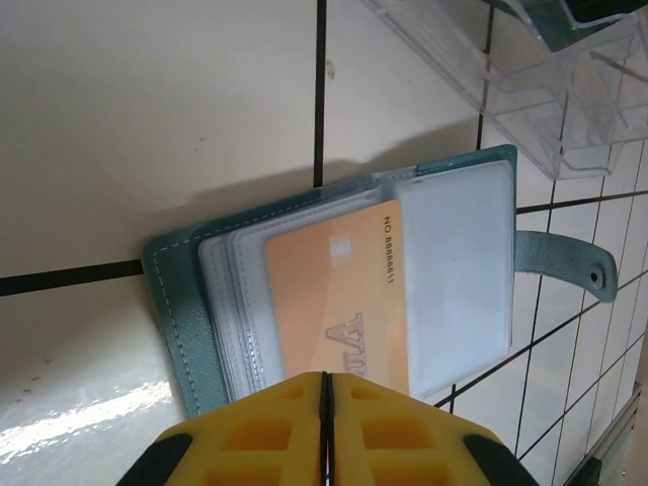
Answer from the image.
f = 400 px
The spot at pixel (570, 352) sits 0.347 m from the camera.
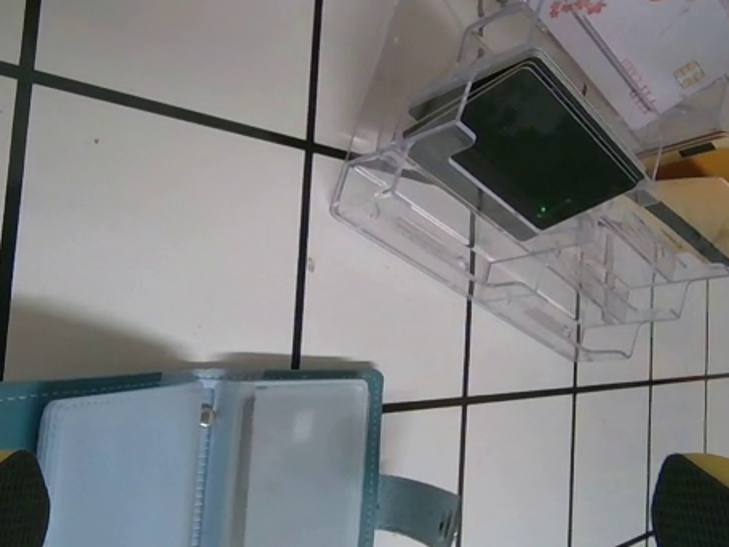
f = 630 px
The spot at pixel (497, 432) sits 0.316 m from the camera.
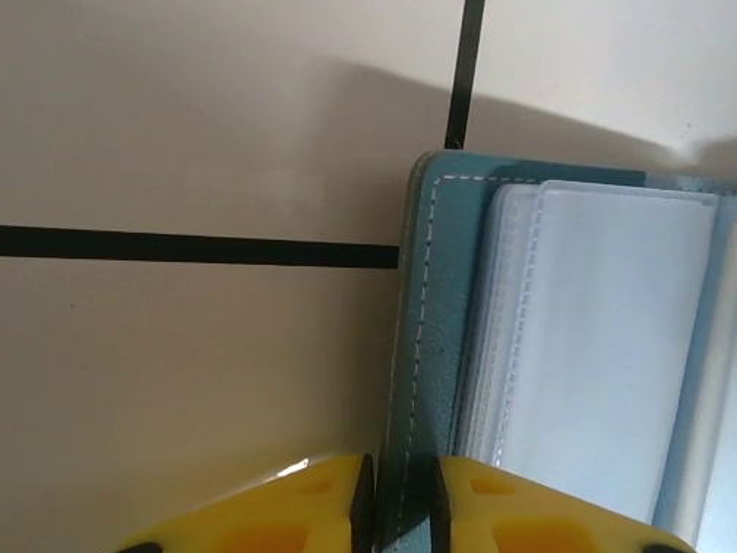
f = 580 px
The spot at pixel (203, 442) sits 0.093 m from the camera.
